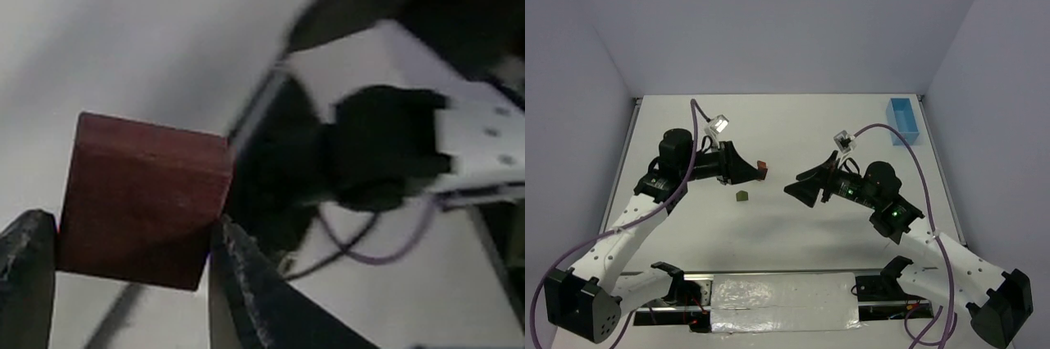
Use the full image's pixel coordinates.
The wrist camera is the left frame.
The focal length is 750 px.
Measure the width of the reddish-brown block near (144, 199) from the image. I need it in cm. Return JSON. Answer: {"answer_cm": 3.0}
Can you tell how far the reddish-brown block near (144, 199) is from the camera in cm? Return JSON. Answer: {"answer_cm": 14.3}
